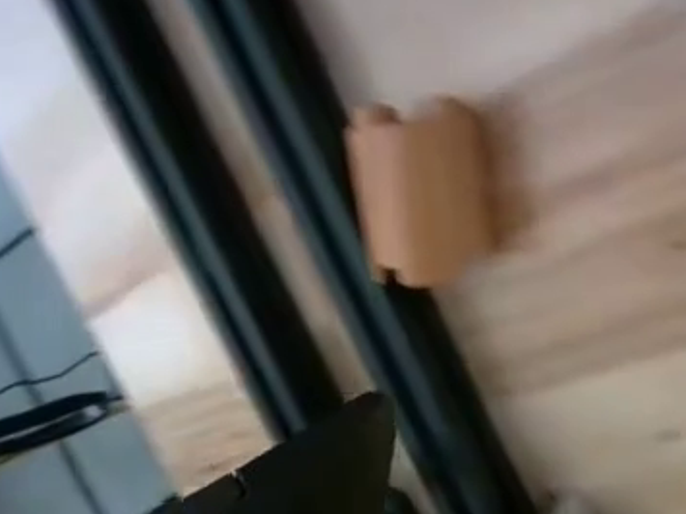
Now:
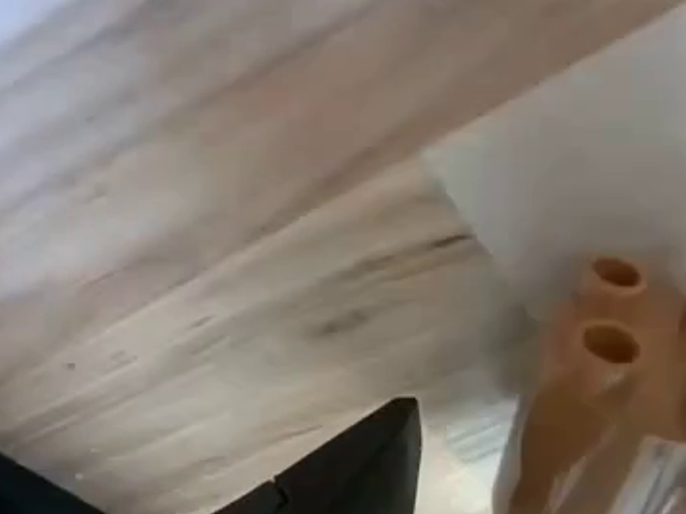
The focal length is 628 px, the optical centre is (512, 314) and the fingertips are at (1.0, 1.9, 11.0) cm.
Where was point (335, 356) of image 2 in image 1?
[681, 267]
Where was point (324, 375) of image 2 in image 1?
[669, 282]
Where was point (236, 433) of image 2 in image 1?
[605, 317]
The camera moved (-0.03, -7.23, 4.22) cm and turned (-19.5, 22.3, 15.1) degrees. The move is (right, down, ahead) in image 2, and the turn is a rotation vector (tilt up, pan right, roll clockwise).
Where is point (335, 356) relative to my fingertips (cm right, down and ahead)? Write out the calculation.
In image 1: (681, 267)
Lens distortion: small
Corrected for the turn = (681, 267) rotated by (19.5, -22.3, -15.1) degrees = (387, 27)
Shift in y = 27 - 356 = -329 px
Pixels from centre = 27 - 314 = -287 px
Depth = (focal length * move down - pixels from centre * move ahead) / shift = (628 * (-7.23) - (-287) * 4.22) / (-329) = (-4540.44 - (-1211.14)) / (-329) = -3329.3 / (-329) = 10.1 cm
Right of the camera = (x - centre x) * depth / focal length = (335 - 512) * 10.1 / 628 = -2.8 cm
Down from the camera = (y - centre y) * depth / focal length = (356 - 314) * 10.1 / 628 = 0.7 cm
Offset = (right, down, depth) - fingertips = (-2.8, 0.7, 10.1) - (1.0, 1.9, 11.0) = (-3.8, -1.2, -0.9) cm
Between the fingers? maybe
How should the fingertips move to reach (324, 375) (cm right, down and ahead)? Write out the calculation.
In image 1: (669, 282)
Lens distortion: small
Corrected for the turn = (669, 282) rotated by (19.5, -22.3, -15.1) degrees = (379, 47)
Shift in y = 47 - 375 = -328 px
Pixels from centre = 47 - 314 = -267 px
Depth = (focal length * move down - pixels from centre * move ahead) / shift = (628 * (-7.23) - (-267) * 4.22) / (-328) = (-4540.44 - (-1126.74)) / (-328) = -3413.7 / (-328) = 10.4 cm
Right of the camera = (x - centre x) * depth / focal length = (324 - 512) * 10.4 / 628 = -3.1 cm
Down from the camera = (y - centre y) * depth / focal length = (375 - 314) * 10.4 / 628 = 1.0 cm
Offset = (right, down, depth) - fingertips = (-3.1, 1.0, 10.4) - (1.0, 1.9, 11.0) = (-4.1, -0.9, -0.6) cm
Between the fingers? maybe
